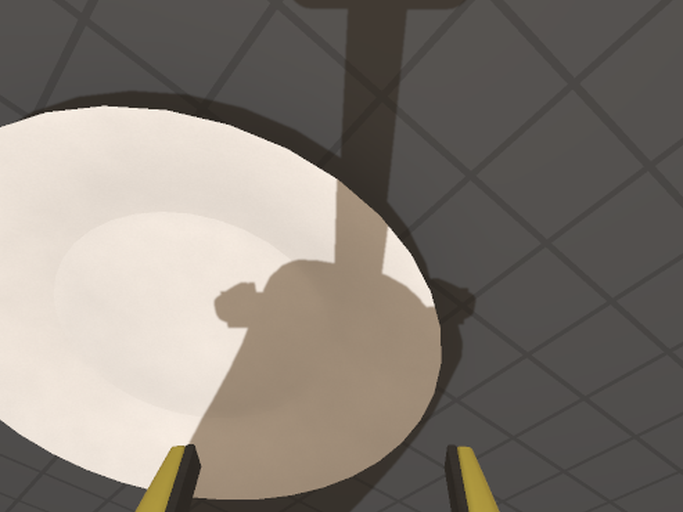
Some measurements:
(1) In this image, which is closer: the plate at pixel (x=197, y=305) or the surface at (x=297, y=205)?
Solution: The surface at (x=297, y=205), I think.
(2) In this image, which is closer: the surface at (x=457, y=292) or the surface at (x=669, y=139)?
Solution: The surface at (x=669, y=139), I think.
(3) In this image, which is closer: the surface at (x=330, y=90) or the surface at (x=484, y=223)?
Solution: The surface at (x=330, y=90), I think.
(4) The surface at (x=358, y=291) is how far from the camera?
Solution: Approximately 0.183 m.
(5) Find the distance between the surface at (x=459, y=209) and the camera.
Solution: Roughly 0.174 m.
